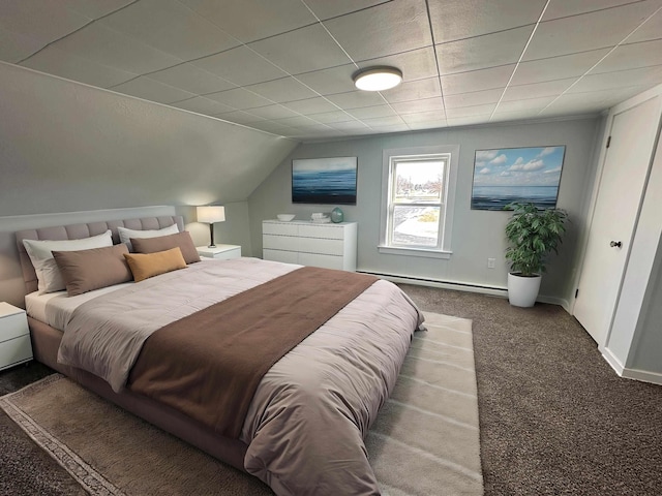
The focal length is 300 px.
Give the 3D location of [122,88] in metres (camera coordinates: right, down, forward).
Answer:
(-1.53, -1.17, 2.18)

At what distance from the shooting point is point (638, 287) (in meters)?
2.18

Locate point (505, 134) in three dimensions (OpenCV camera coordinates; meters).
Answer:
(2.08, -1.35, 3.55)

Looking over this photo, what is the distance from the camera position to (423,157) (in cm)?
406

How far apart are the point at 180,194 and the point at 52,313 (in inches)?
81.9

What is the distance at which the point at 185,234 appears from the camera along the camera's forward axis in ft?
11.1

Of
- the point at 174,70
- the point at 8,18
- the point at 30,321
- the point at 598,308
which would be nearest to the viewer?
the point at 8,18

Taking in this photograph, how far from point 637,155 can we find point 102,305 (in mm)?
4208

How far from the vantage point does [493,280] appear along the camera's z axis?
12.8 feet

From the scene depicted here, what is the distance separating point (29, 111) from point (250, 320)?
2099 millimetres

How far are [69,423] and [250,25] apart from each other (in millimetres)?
2407

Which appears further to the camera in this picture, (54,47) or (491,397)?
(491,397)

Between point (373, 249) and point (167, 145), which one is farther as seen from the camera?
point (373, 249)

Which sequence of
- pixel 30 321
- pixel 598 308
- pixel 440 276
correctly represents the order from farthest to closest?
pixel 440 276 → pixel 598 308 → pixel 30 321

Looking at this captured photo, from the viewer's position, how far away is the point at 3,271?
2447mm

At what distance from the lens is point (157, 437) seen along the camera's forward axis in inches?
65.4

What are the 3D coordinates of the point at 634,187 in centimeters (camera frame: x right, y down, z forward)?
(243, -49, 239)

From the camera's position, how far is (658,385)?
6.99 feet

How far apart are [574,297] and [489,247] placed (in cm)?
101

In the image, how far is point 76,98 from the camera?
7.04 ft

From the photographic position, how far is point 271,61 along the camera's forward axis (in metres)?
1.80

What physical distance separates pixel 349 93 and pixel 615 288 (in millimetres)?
2707

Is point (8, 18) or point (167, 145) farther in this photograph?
point (167, 145)
